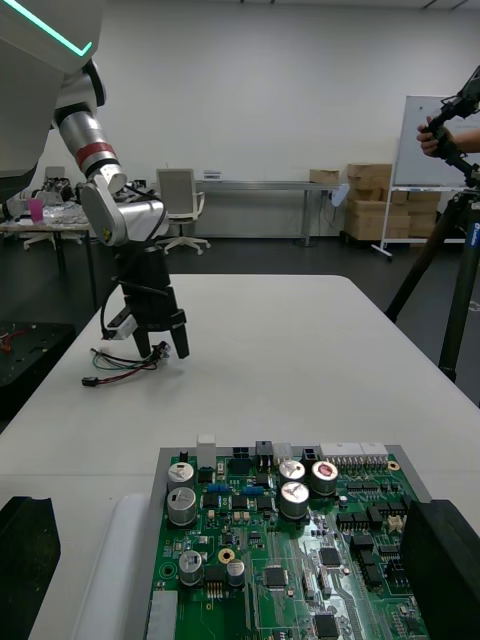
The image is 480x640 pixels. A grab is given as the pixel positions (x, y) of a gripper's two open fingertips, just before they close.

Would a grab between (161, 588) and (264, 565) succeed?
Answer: No

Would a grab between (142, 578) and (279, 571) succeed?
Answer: Yes

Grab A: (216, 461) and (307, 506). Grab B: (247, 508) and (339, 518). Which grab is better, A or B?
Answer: B

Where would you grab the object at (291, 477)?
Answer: [[281, 455], [305, 544]]

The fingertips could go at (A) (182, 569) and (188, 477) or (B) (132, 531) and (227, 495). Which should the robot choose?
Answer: B

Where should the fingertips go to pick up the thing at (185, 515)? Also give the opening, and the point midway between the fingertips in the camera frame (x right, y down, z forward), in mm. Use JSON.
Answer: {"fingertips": [[151, 516], [212, 508]], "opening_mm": 39, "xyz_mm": [-33, 122, 250]}

